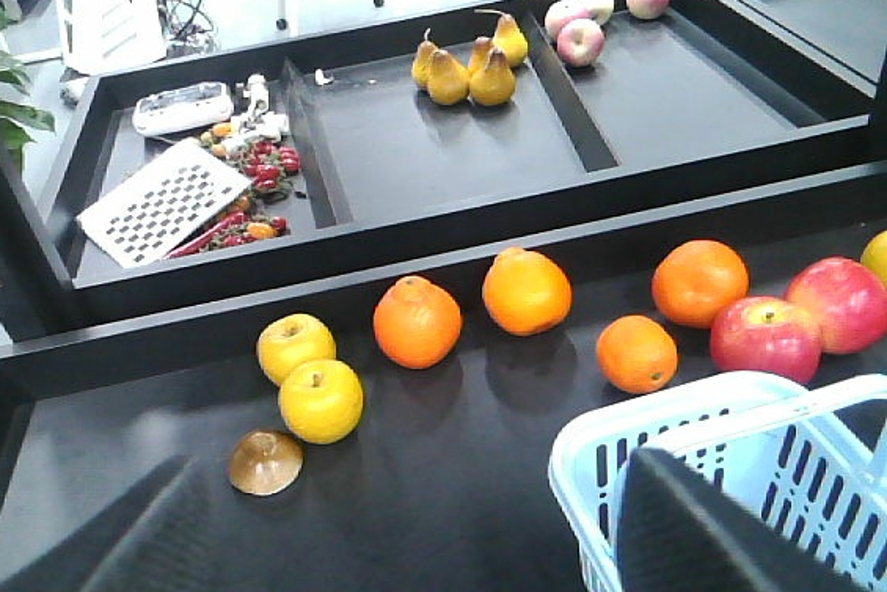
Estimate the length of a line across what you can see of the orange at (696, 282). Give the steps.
True span ≈ 9.1 cm
Endpoints: (663, 313), (733, 250)
Apparent span = sqrt((733 - 663)^2 + (313 - 250)^2) = 94 px
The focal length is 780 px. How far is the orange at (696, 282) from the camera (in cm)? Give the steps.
Distance from the camera = focal length * true span / apparent span = 780 * 9.1 / 94 = 75.5 cm
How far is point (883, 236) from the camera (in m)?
0.791
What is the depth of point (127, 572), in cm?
8.4
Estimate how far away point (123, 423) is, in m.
0.816
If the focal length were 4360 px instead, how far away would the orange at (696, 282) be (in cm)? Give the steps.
Distance from the camera = focal length * true span / apparent span = 4360 * 9.1 / 94 = 422.1 cm
